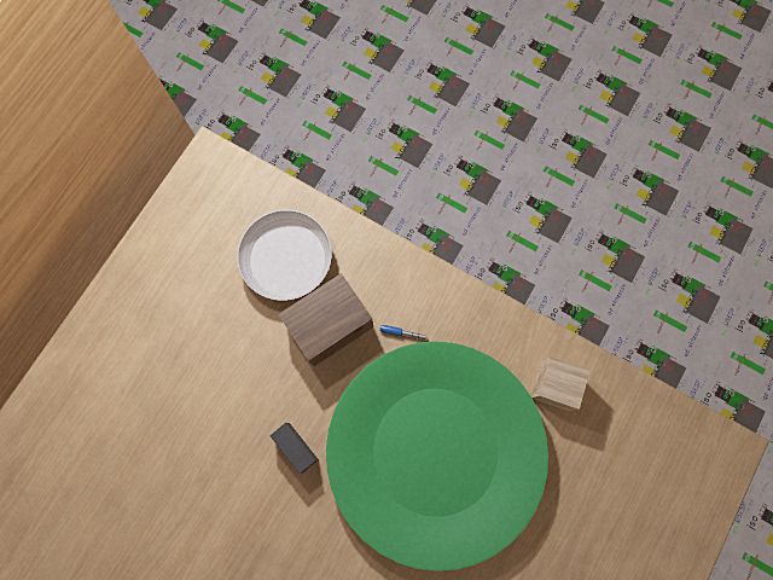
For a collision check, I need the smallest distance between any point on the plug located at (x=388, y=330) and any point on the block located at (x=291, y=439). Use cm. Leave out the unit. 14.8
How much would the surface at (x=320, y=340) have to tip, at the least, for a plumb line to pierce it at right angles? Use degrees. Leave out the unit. 0
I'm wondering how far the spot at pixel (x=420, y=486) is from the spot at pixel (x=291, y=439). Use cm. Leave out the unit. 15.4
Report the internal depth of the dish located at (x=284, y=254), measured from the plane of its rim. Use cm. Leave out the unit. 2.3
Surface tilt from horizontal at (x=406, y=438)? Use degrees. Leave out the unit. 0
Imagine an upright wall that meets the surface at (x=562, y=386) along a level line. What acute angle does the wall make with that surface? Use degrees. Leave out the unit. 90
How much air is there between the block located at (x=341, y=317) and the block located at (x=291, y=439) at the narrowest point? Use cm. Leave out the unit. 7.0
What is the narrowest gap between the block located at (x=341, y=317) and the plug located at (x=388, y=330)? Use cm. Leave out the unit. 0.8
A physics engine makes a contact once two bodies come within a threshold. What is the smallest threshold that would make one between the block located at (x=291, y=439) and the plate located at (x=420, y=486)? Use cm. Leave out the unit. 1.1
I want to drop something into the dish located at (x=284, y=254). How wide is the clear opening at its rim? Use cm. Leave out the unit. 10.8
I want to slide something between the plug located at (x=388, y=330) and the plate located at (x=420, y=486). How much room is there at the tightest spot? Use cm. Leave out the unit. 1.8
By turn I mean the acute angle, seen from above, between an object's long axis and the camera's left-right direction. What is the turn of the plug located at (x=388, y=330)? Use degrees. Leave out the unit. 13
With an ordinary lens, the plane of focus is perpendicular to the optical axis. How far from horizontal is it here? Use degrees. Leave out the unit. 13
